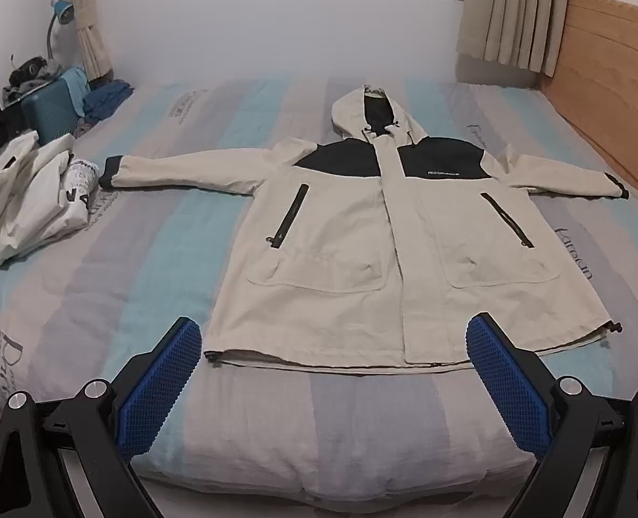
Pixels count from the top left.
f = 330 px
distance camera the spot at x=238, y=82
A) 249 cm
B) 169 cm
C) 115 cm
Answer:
C) 115 cm
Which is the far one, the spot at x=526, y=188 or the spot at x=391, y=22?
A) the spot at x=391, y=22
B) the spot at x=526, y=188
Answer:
A) the spot at x=391, y=22
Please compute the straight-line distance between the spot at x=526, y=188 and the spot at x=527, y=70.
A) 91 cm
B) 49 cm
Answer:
A) 91 cm
